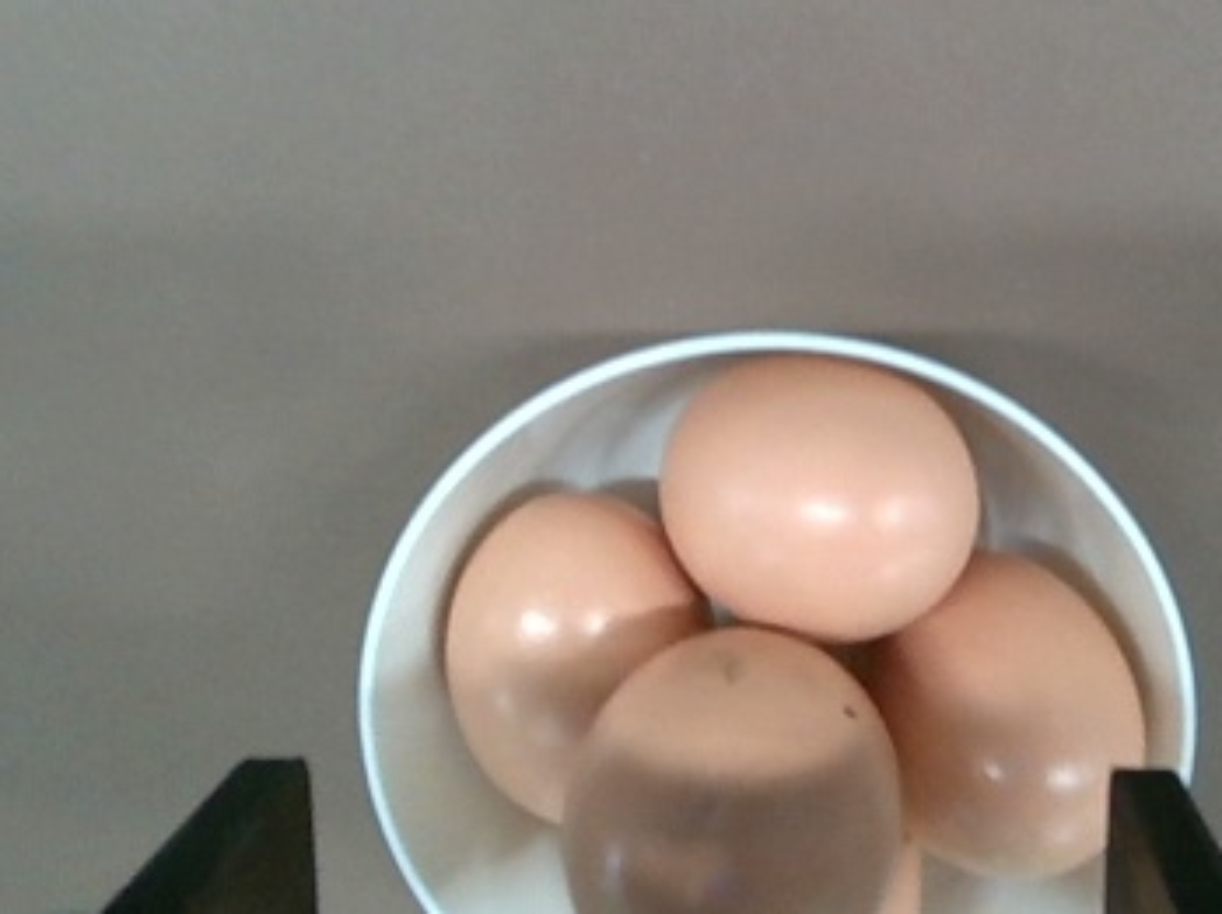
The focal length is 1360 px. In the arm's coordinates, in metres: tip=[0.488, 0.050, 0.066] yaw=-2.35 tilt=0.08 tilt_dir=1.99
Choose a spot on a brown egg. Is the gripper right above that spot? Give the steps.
Brown egg: pixel (572, 593)
Spot straight below the gripper: (721, 796)
Error right in the picture ≈ -0.023 m
Error up in the picture ≈ 0.013 m
Picture right, in the arm's axes = (cos(yaw), sin(yaw)) = (cos(-2.35), sin(-2.35)) = (-0.703, -0.711)
Picture up, in the arm's axes = (-sin(yaw), cos(yaw)) = (0.711, -0.703)
Move = error right × picture right + error up × picture up = -0.023 × (-0.703, -0.711) + 0.013 × (0.711, -0.703) = (0.025, 0.007) m
New position = tip + move = (0.488, 0.050) + (0.025, 0.007) = (0.513, 0.057) m
Distance to move = √(0.025² + 0.007²) = 0.026 m
Lined up (within 0.02 m)? 0.026 ≥ 0.02, so no
